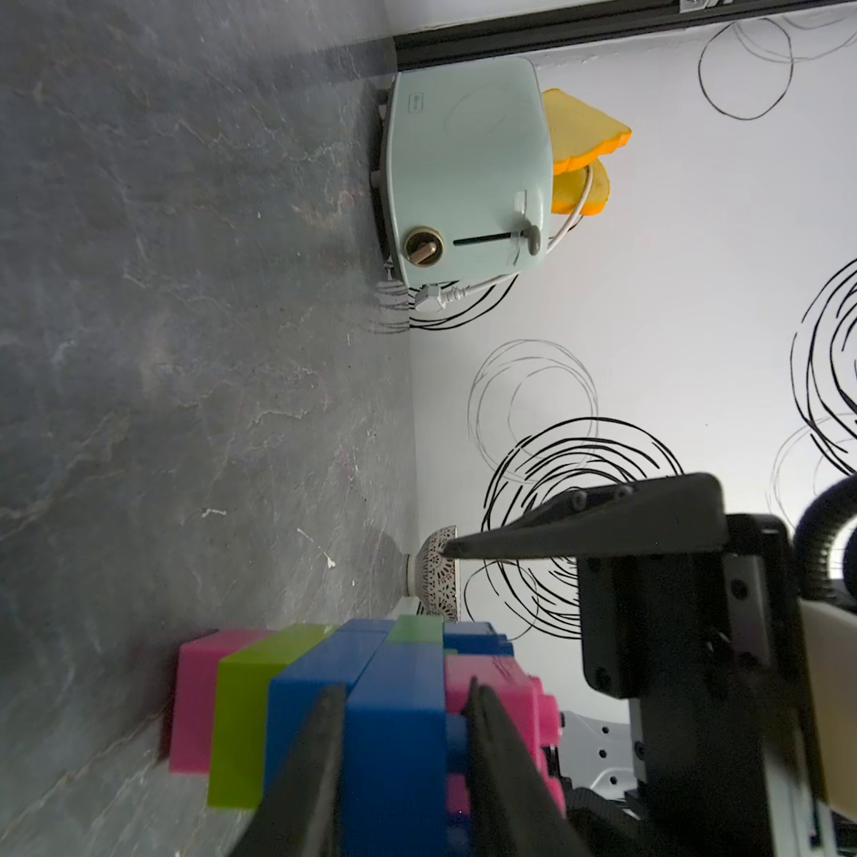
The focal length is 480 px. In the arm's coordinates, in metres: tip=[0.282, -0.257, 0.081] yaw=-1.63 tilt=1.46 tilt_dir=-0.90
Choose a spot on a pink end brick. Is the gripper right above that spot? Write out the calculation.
Pink end brick: pixel (195, 685)
Going straight down, the gripper lands at: (69, 692)
Gap right in the picture ≈ 0.035 m
Gap up in the picture ≈ -0.006 m
Picture right, in the arm's axes = (cos(yaw), sin(yaw)) = (cos(-1.63), sin(-1.63)) = (-0.059, -0.998)
Picture up, in the arm's axes = (-sin(yaw), cos(yaw)) = (0.998, -0.059)
Move = gap right × picture right + gap up × picture up = 0.035 × (-0.059, -0.998) + (-0.006) × (0.998, -0.059) = (-0.008, -0.035) m
Goal = tip + move = (0.282, -0.257) + (-0.008, -0.035) = (0.274, -0.292) m
Distance to move = √((-0.008)² + (-0.035)²) = 0.036 m
Lined up (within 0.02 m)? 0.036 ≥ 0.02, so no
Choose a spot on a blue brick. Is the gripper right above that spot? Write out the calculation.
Blue brick: pixel (395, 709)
Going straight down, the gripper lands at: (69, 692)
Gap right in the picture ≈ -0.017 m (measured in the arm's xy plane; from this camera angle, the point appears right of the landing spot)
Gap up in the picture ≈ 0.003 m
Picture right, in the arm's axes = (cos(yaw), sin(yaw)) = (cos(-1.63), sin(-1.63)) = (-0.059, -0.998)
Picture up, in the arm's axes = (-sin(yaw), cos(yaw)) = (0.998, -0.059)
Move = gap right × picture right + gap up × picture up = -0.017 × (-0.059, -0.998) + 0.003 × (0.998, -0.059) = (0.004, 0.017) m
Goal = tip + move = (0.282, -0.257) + (0.004, 0.017) = (0.286, -0.240) m
Distance to move = √(0.004² + 0.017²) = 0.017 m
Lined up (within 0.02 m)? 0.017 < 0.02, so yes
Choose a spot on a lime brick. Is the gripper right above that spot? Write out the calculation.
Lime brick: pixel (247, 670)
Going straight down, the gripper lands at: (69, 692)
Gap right in the picture ≈ 0.015 m
Gap up in the picture ≈ 0.002 m
Picture right, in the arm's axes = (cos(yaw), sin(yaw)) = (cos(-1.63), sin(-1.63)) = (-0.059, -0.998)
Picture up, in the arm's axes = (-sin(yaw), cos(yaw)) = (0.998, -0.059)
Move = gap right × picture right + gap up × picture up = 0.015 × (-0.059, -0.998) + 0.002 × (0.998, -0.059) = (0.001, -0.015) m
Goal = tip + move = (0.282, -0.257) + (0.001, -0.015) = (0.283, -0.272) m
Distance to move = √(0.001² + (-0.015)²) = 0.015 m
Lined up (within 0.02 m)? 0.015 < 0.02, so yes
